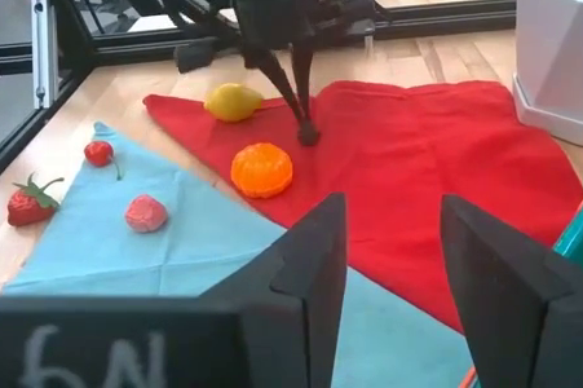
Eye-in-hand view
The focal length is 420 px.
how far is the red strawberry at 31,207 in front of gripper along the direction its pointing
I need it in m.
0.220 meters.
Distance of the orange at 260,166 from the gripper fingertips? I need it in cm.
27.0 centimeters.
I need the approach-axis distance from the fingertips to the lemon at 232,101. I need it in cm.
34.4 centimeters.
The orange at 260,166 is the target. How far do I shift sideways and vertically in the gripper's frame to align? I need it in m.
0.091 meters to the left; 0.083 meters down.
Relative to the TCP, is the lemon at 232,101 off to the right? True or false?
False.
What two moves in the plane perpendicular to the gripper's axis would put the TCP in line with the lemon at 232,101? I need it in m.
0.140 meters to the left; 0.051 meters down.
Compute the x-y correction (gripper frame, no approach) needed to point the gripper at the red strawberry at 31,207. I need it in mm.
286 millimeters to the left; 114 millimeters down.
